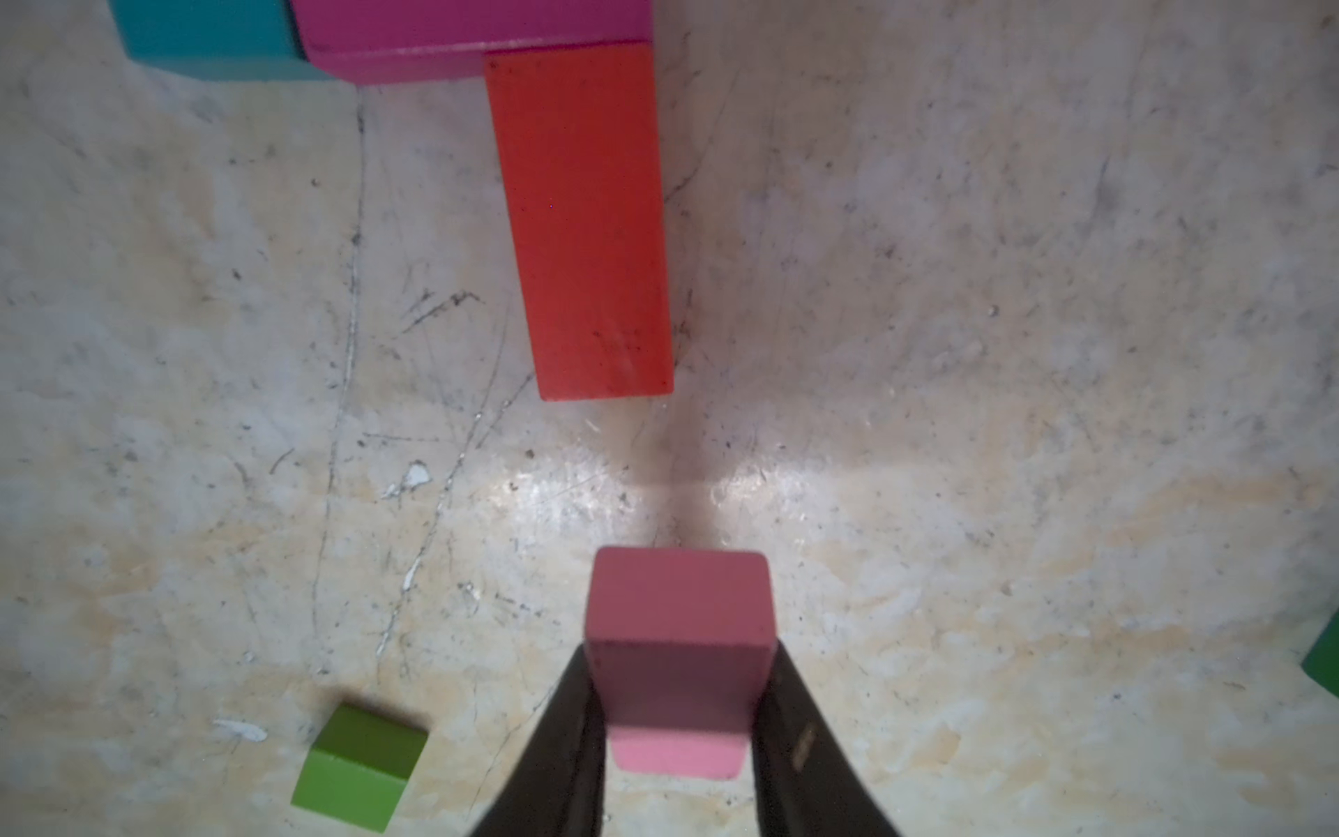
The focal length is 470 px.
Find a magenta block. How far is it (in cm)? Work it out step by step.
Location: (374, 42)
Edge pixels: (303, 42), (613, 42)
Apparent size = 613 - 303 = 310 px
Real size ≈ 5.6 cm
Distance from the camera = focal length · real size / apparent size = 470 · 5.6 / 310 = 8.5 cm
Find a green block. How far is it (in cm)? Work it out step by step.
Location: (365, 751)
Edge pixels: (310, 751), (405, 785)
Apparent size = √((405 - 310)² + (785 - 751)²) = 101 px
Real size ≈ 3.0 cm
Distance from the camera = focal length · real size / apparent size = 470 · 3.0 / 101 = 14.0 cm
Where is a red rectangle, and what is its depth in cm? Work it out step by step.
Location: (574, 100)
Edge pixels: (511, 227), (662, 217)
Apparent size = √((662 - 511)² + (227 - 217)²) = 151 px
Real size ≈ 3.1 cm
Distance from the camera = focal length · real size / apparent size = 470 · 3.1 / 151 = 9.6 cm
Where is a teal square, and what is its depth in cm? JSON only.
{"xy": [202, 39], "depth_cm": 8.4}
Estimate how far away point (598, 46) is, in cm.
8.5
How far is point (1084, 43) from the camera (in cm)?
9.7
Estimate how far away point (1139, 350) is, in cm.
11.8
